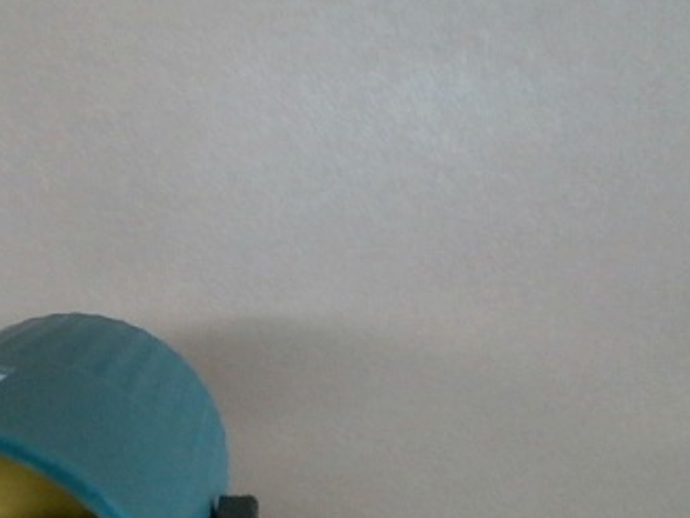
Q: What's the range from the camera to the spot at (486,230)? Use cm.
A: 26.1 cm
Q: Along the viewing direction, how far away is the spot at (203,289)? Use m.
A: 0.249 m
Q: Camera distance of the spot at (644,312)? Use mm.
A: 270 mm
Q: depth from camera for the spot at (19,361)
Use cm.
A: 13.9 cm
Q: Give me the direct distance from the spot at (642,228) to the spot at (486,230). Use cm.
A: 5.0 cm
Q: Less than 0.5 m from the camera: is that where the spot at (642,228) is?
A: yes
